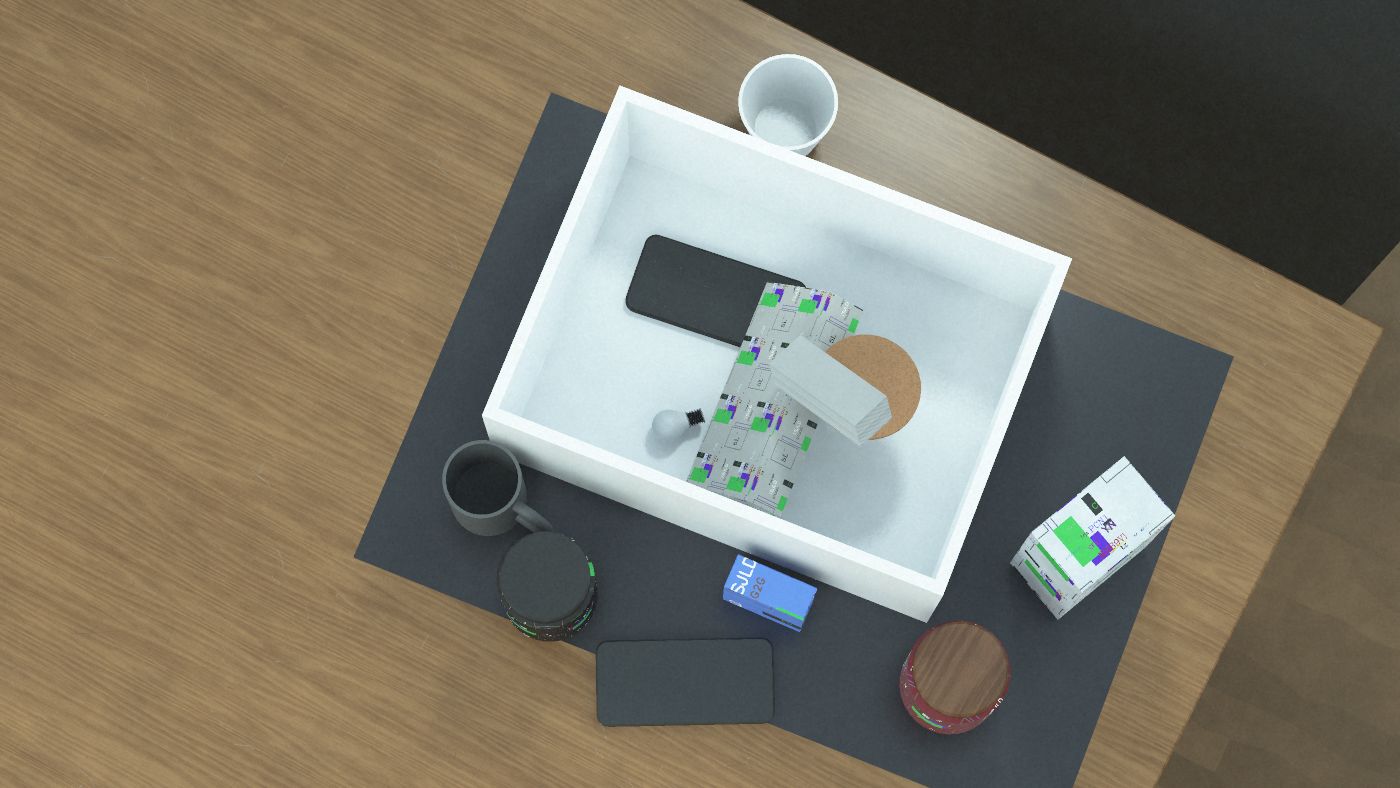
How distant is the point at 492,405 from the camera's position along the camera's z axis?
2571 millimetres

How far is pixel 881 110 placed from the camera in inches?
110.21

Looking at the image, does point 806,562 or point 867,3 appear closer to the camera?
point 806,562

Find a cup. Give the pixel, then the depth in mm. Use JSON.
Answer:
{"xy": [788, 102], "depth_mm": 2796}

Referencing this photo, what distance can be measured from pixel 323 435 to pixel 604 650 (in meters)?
0.308

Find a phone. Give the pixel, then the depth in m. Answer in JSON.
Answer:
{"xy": [698, 289], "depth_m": 2.754}

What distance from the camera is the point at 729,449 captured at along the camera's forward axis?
267.4 cm

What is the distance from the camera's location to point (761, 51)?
281.0 cm

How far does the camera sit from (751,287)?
275.5 cm

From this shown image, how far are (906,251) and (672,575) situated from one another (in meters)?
0.345

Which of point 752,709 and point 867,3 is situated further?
point 867,3

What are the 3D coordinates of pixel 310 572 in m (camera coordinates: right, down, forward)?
(-0.334, 0.153, 2.715)

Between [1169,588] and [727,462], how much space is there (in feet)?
1.305

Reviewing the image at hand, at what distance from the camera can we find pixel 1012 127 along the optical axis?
11.277 feet

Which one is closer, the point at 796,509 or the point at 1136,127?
the point at 796,509

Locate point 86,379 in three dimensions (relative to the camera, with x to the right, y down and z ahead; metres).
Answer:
(-0.532, -0.013, 2.747)

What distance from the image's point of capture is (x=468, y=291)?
276.4 centimetres

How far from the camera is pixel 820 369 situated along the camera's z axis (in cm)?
259.9

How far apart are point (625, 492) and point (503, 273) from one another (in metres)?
0.241
